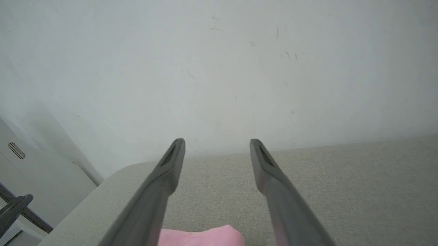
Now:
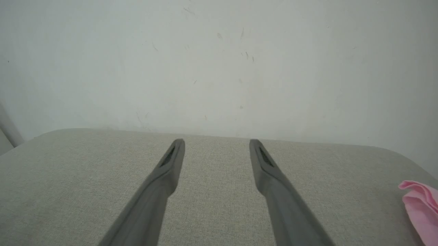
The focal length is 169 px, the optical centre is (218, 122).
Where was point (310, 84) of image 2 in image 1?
[377, 67]
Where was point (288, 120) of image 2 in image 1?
[357, 115]
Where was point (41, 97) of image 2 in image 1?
[107, 140]
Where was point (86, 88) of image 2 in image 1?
[140, 125]
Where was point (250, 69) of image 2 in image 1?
[294, 69]
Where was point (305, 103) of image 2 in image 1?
[375, 91]
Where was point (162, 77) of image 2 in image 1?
[202, 101]
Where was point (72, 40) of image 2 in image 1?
[120, 88]
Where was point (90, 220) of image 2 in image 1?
out of view
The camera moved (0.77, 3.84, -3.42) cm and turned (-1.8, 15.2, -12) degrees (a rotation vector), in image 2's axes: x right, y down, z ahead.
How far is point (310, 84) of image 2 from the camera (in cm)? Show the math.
In image 1: (377, 67)
Lens distortion: too large to triangulate
Depth: about 50.0 cm
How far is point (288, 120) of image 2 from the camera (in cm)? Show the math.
In image 1: (357, 115)
Lens distortion: small
Corrected for the turn = (357, 115) rotated by (1.8, -15.2, 12) degrees = (293, 132)
Disparity in y = 132 - 120 = 12 px
Pixels from centre = 132 - 122 = 10 px
Depth = (focal length * move down - pixels from centre * move ahead) / disparity = (169 * 3.84 - 10 * (-3.42)) / 12 = (648.96 - (-34.2)) / 12 = 683.16 / 12 = 56.9 cm
